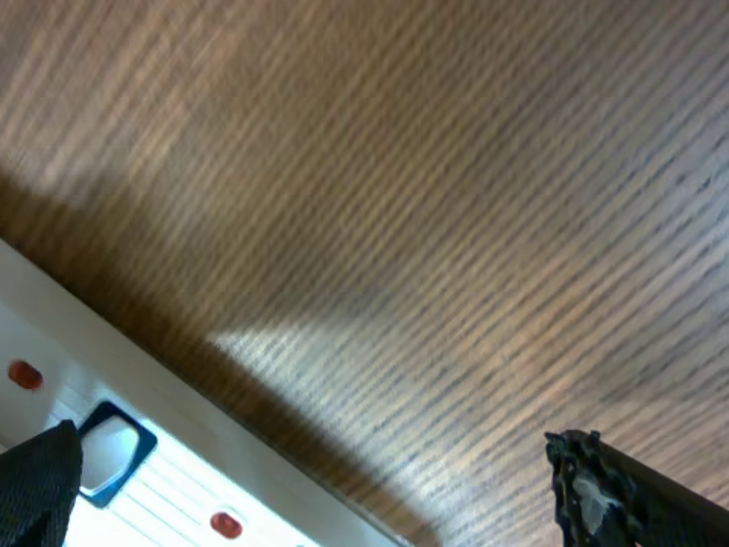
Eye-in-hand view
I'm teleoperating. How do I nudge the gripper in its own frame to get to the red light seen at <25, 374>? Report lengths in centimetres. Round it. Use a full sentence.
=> For the tool tip to get to the red light seen at <25, 374>, move it 6 cm left, 1 cm up and 1 cm forward.
